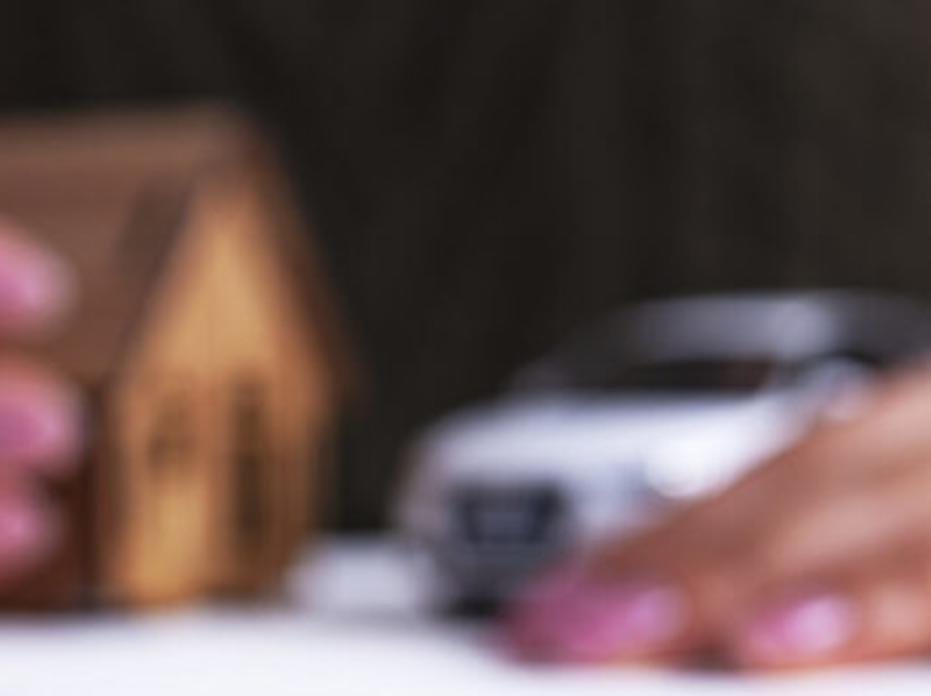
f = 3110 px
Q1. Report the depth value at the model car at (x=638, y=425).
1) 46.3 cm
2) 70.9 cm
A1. 1)

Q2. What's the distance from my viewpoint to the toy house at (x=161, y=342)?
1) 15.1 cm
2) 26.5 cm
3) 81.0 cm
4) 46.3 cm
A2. 4)

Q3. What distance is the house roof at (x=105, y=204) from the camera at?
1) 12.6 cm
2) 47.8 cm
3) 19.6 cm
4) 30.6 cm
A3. 2)

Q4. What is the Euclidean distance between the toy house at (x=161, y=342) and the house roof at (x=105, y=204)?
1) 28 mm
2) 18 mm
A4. 1)

